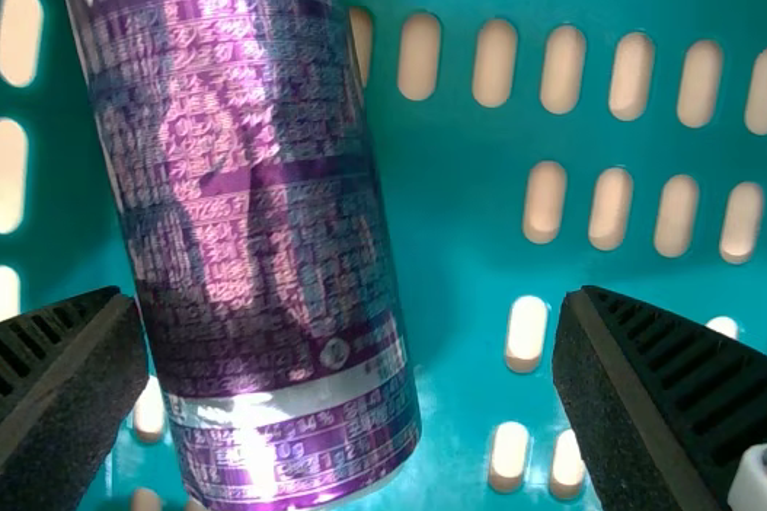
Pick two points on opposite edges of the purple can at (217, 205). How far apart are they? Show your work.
Real size ≈ 5.0 cm
Edges: (122, 228), (375, 169)
Size in the image = √((375 - 122)² + (228 - 169)²) = 260 px
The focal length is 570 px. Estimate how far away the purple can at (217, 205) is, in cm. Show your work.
Depth = focal length × real size / size in the image = 570 × 5.0 / 260 = 11.0 cm
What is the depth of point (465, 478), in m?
0.168
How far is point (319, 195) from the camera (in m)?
0.104
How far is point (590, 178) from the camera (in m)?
0.153
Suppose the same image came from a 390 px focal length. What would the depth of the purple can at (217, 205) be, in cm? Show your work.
Depth = focal length × real size / size in the image = 390 × 5.0 / 260 = 7.5 cm
